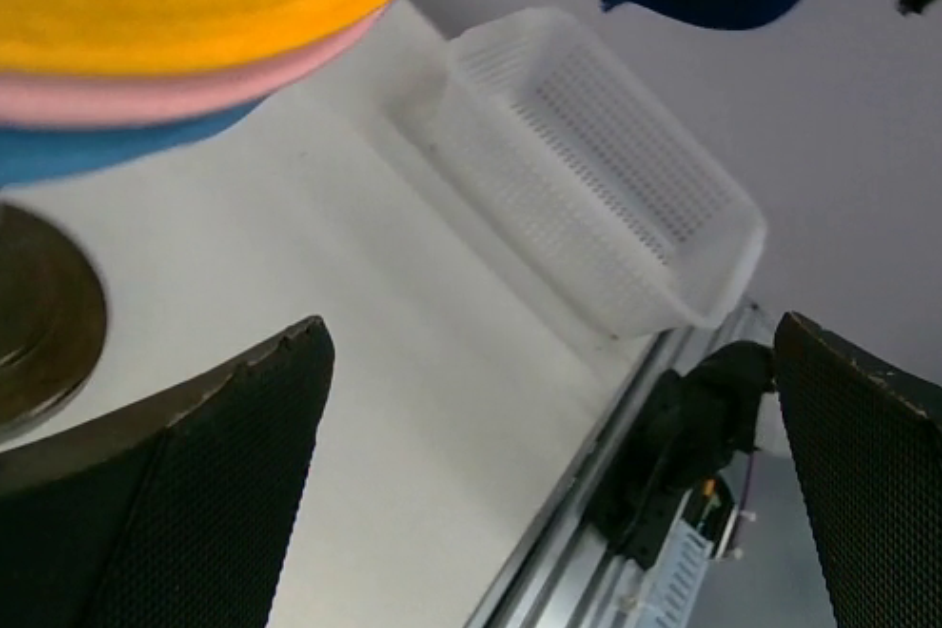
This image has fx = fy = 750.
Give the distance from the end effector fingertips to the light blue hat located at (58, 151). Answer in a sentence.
Distance is 13 cm.

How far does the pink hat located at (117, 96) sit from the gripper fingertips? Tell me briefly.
Roughly 12 cm.

